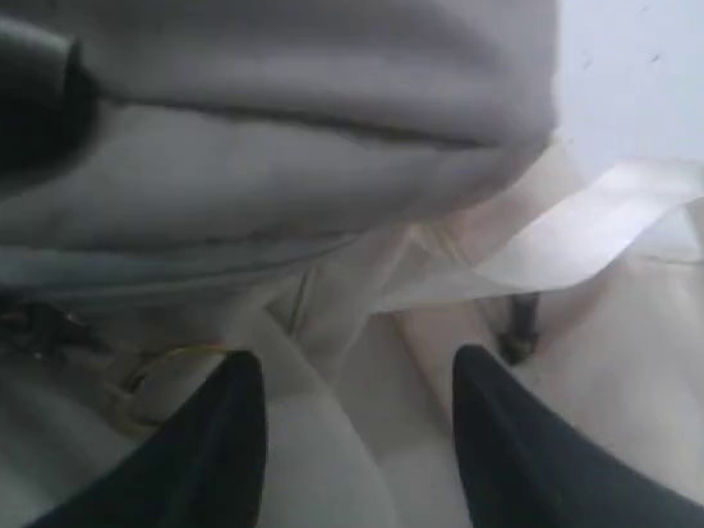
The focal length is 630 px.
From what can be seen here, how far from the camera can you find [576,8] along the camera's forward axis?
34.0cm

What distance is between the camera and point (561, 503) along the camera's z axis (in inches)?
2.75

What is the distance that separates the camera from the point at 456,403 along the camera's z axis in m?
0.117

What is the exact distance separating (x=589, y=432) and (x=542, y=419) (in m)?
0.159

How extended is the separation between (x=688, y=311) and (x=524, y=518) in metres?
0.234

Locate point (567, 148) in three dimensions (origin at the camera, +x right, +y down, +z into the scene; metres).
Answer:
(0.107, -0.057, 0.312)

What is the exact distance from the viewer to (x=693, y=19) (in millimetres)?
368

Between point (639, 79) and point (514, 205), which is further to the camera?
point (639, 79)

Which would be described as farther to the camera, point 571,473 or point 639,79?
point 639,79

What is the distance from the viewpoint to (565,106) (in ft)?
1.045

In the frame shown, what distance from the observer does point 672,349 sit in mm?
256

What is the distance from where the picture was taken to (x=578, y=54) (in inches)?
13.05

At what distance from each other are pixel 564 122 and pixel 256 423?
0.260 metres

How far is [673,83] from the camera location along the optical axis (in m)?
0.348

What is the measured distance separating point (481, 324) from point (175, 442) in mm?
164

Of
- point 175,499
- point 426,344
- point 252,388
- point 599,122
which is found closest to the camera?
point 175,499

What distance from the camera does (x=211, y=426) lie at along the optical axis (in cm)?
9.1

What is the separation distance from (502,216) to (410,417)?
8.2 centimetres

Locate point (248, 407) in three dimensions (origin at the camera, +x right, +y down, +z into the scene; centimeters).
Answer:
(-1.7, 2.3, 10.5)

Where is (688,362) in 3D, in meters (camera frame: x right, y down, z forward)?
(0.135, 0.039, 0.260)

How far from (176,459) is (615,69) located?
0.329 m

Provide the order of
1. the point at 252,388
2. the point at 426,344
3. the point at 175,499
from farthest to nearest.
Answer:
the point at 426,344 → the point at 252,388 → the point at 175,499

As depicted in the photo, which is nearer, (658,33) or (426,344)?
(426,344)
